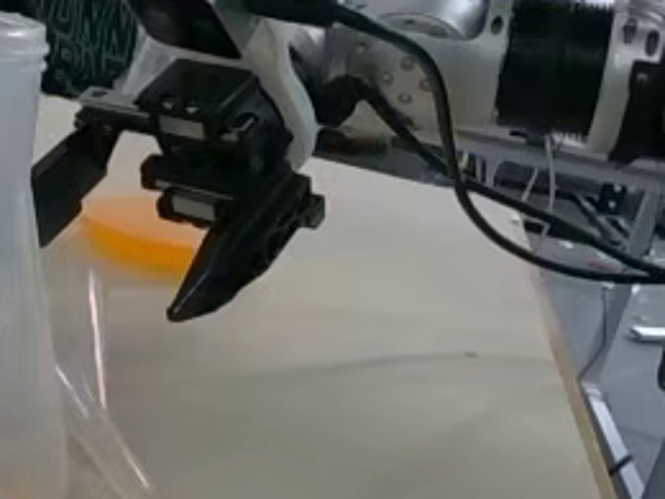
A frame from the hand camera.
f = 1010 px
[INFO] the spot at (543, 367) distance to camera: 47.1 centimetres
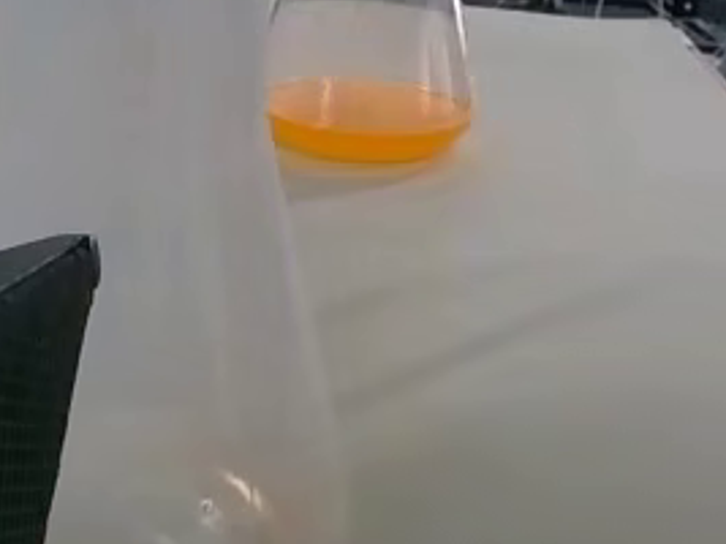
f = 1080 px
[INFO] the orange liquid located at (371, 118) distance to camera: 44.0 centimetres
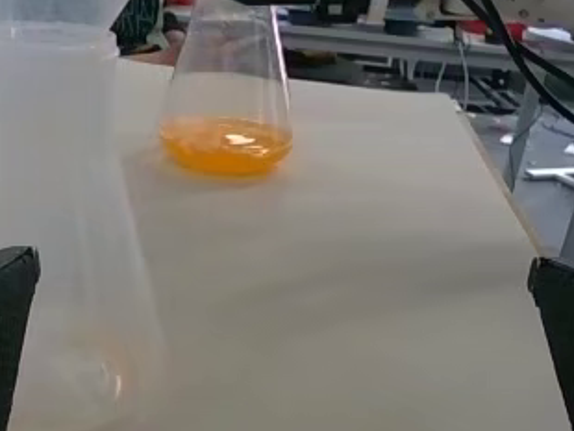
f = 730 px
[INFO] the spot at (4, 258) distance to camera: 9.4 centimetres
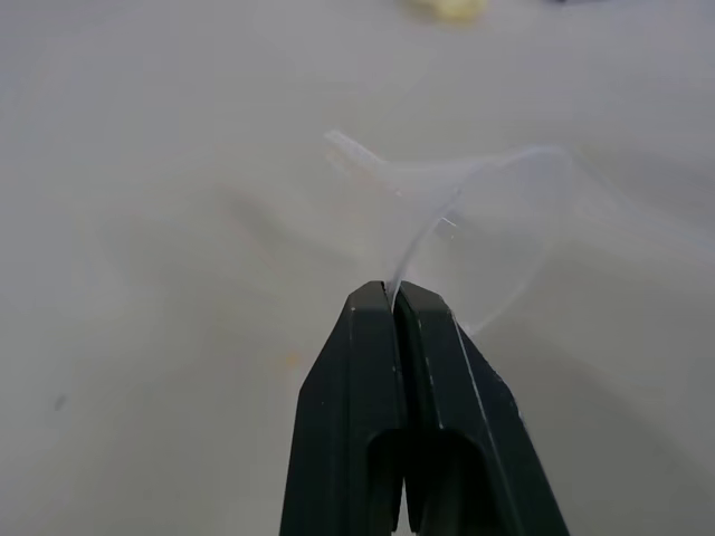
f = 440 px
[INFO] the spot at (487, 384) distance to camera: 6.3 centimetres
